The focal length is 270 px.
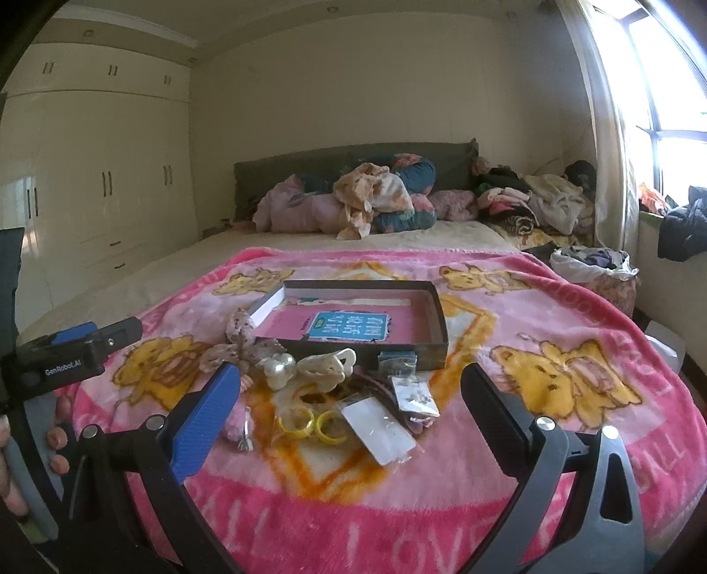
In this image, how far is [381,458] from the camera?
193mm

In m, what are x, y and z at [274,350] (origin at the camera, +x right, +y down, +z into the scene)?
(-0.095, 0.075, 0.322)

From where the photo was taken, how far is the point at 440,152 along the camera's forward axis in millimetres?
1911

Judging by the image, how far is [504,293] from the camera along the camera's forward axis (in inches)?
19.70

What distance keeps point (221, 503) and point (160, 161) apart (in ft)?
9.991

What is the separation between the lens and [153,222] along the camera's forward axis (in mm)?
2108

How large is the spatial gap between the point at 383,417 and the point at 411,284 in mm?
322

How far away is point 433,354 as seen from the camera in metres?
0.305

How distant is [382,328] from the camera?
1.373 ft

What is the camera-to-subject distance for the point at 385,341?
1.256ft

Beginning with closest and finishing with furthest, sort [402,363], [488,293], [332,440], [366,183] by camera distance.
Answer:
[332,440] < [402,363] < [488,293] < [366,183]

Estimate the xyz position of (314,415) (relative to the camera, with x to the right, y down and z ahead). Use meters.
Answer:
(-0.035, 0.122, 0.243)

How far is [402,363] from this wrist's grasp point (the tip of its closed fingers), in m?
0.174

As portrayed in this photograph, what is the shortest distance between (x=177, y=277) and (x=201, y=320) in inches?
21.65

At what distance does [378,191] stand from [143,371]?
123.5 centimetres

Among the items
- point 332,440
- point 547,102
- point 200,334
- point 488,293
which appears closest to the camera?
point 332,440

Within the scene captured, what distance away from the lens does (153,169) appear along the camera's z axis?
6.507 feet

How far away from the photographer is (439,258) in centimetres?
78.1

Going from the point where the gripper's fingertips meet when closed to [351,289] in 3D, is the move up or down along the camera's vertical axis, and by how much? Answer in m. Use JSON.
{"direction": "up", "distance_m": 0.037}

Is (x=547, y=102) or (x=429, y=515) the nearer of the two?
(x=429, y=515)

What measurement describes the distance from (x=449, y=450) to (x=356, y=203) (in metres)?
1.241

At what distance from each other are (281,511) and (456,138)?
98.61 inches

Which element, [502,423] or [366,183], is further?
[366,183]

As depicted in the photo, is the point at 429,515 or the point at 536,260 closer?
the point at 429,515

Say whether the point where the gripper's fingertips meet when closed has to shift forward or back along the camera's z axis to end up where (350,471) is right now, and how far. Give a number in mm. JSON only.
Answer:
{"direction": "forward", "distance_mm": 64}

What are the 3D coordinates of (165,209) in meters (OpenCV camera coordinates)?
(-1.919, -0.828, 2.239)

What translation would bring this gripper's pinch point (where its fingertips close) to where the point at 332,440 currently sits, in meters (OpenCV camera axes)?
(-0.018, 0.100, 0.090)
